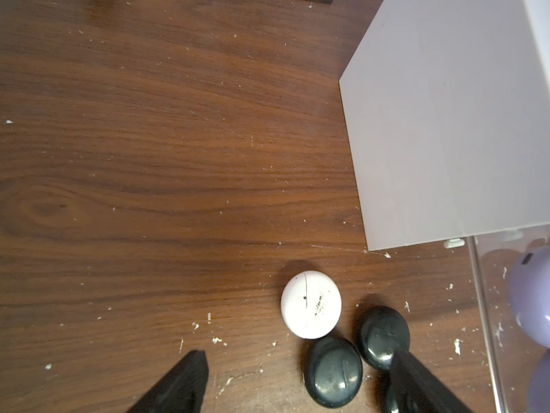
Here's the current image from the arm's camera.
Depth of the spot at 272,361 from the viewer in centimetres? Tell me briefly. About 17.8 centimetres.
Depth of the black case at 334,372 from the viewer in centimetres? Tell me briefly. About 16.3 centimetres.
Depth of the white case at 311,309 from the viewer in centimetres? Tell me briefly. About 17.2 centimetres.
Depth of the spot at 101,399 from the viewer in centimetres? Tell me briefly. About 15.8 centimetres.
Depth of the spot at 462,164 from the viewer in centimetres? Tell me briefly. About 11.7 centimetres.
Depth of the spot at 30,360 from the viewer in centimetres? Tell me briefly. About 15.7 centimetres.
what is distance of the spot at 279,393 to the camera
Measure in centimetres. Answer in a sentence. The camera is 17.5 centimetres from the spot at 279,393.
